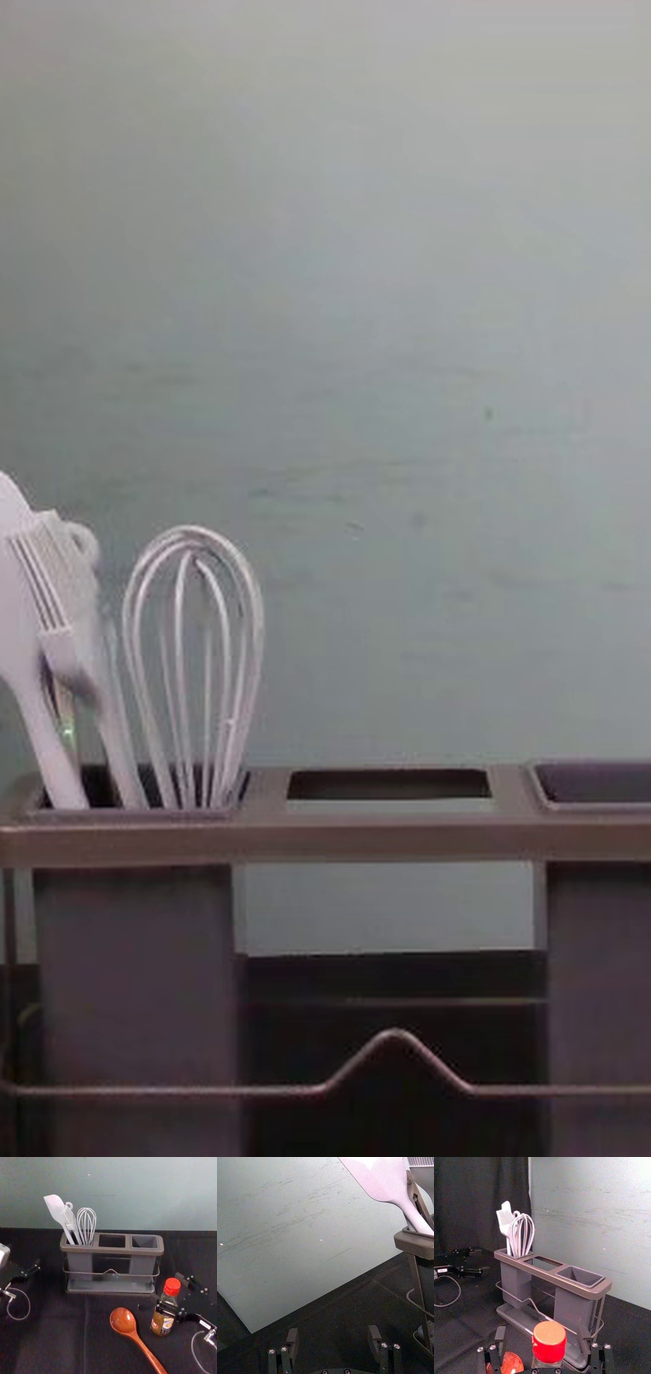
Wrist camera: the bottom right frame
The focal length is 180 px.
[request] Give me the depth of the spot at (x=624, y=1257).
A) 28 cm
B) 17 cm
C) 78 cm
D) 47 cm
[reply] C
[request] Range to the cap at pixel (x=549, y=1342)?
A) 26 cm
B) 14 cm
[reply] B
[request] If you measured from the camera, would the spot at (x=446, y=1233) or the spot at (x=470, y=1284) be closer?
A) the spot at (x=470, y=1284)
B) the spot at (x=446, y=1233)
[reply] A
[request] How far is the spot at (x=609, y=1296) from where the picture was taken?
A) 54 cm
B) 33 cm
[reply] A
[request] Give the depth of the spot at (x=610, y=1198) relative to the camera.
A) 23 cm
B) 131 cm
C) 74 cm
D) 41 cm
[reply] C
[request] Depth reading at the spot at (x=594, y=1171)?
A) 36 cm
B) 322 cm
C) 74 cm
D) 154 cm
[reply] C
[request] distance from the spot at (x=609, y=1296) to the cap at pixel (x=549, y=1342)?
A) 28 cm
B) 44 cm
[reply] B
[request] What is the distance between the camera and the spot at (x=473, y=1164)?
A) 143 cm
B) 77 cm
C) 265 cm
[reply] B
